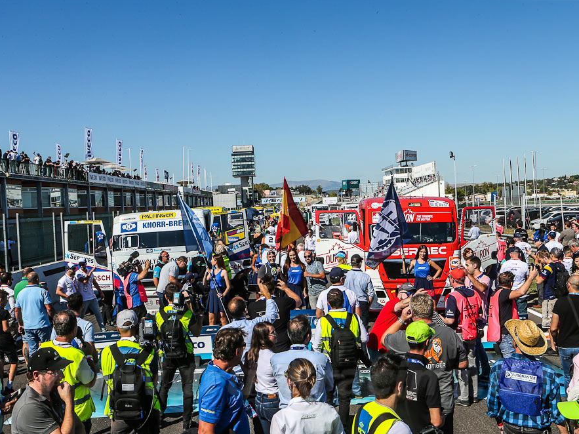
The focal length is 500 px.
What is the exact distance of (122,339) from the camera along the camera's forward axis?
17.1 ft

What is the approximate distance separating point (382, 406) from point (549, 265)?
23.3ft

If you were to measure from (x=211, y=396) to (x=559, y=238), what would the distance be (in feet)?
49.9

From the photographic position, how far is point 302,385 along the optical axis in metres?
3.42

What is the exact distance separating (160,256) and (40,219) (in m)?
9.84

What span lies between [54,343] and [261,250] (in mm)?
12986

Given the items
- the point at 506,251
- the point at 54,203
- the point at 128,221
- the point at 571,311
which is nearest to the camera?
the point at 571,311

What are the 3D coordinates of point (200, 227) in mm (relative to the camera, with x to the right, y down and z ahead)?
(-1829, 209, 10232)

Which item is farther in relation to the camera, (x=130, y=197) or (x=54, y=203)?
(x=130, y=197)

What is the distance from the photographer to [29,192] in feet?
106

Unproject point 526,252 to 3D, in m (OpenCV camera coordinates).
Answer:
(6.14, 0.93, 12.87)

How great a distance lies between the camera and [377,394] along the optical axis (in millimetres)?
3329

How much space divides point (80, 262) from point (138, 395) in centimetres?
718

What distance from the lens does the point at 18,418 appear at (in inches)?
133

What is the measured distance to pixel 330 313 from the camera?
223 inches

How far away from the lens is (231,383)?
387cm

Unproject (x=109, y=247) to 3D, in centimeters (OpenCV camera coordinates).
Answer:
(-490, 83, 1362)

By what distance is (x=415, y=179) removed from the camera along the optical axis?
3070 inches

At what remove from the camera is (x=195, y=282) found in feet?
34.4

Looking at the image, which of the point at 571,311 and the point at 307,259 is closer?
the point at 571,311

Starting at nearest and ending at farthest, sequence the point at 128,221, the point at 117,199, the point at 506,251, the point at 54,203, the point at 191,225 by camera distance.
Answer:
1. the point at 191,225
2. the point at 506,251
3. the point at 128,221
4. the point at 54,203
5. the point at 117,199

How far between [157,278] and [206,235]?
6.17 feet

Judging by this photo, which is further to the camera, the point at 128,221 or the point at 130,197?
the point at 130,197
